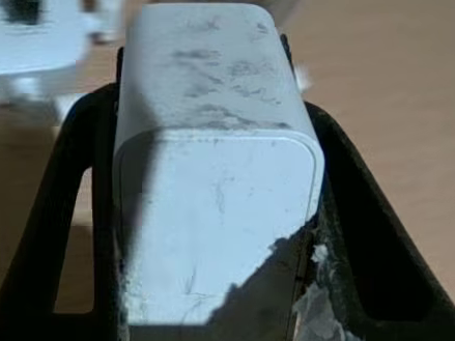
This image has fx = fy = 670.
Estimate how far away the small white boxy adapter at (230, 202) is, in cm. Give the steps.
Real size: about 2.9 cm
Edge pixels: (115, 202), (319, 202)
Size in the image = 319 - 115 = 204 px
Distance from the camera = focal length * real size / size in the image = 670 * 2.9 / 204 = 9.5 cm
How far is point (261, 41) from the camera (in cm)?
11.3
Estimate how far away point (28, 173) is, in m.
0.334
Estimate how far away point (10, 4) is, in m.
0.336
